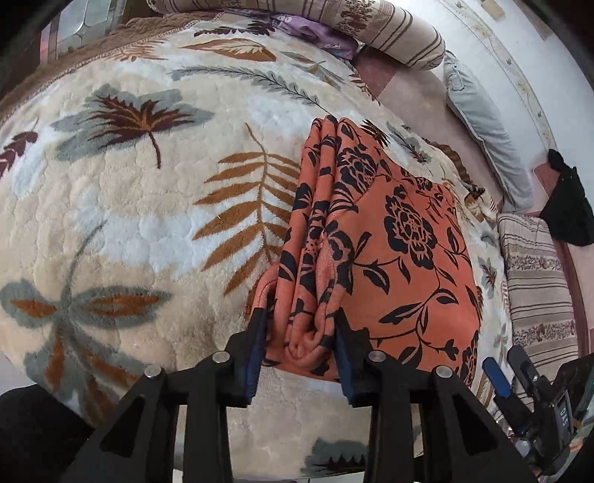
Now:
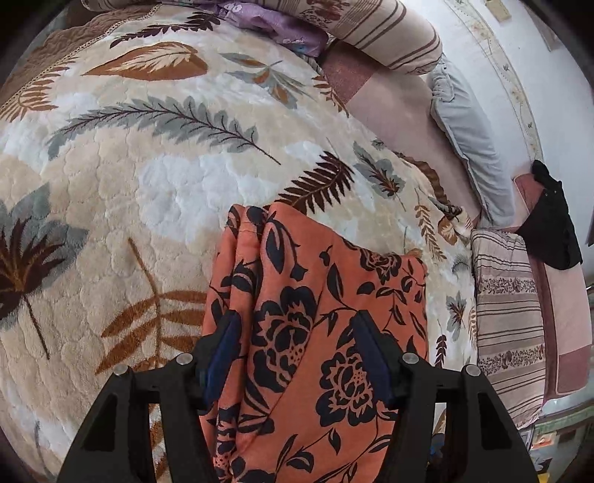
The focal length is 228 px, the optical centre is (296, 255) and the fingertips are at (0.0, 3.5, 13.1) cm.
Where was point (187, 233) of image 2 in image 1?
[283, 132]
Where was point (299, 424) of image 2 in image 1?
[373, 231]
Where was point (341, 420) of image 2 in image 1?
[406, 253]
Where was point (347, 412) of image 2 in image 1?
[409, 249]
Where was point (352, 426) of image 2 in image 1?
[416, 265]
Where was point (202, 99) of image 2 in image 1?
[279, 74]
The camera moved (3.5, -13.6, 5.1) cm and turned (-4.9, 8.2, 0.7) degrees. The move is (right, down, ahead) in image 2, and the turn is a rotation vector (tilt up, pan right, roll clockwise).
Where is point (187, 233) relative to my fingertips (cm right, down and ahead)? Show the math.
In image 1: (283, 132)
Lens distortion: too large to triangulate
Estimated depth ~ 15.7 cm
Right of the camera ~ -8.2 cm
Down from the camera ~ -1.7 cm
Offset = (right, down, depth) - fingertips = (-8.2, -1.7, 15.7) - (0.0, 3.5, 13.1) = (-8.2, -5.2, 2.6) cm
If I closed now, would that point be between the fingertips? no
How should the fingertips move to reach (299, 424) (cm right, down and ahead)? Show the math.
In image 1: (373, 231)
Lens distortion: too large to triangulate
Estimated depth ~ 11.1 cm
Right of the camera ~ 0.2 cm
Down from the camera ~ 10.3 cm
Offset = (right, down, depth) - fingertips = (0.2, 10.3, 11.1) - (0.0, 3.5, 13.1) = (0.2, 6.8, -2.0) cm
If I closed now, would that point be between the fingertips? no
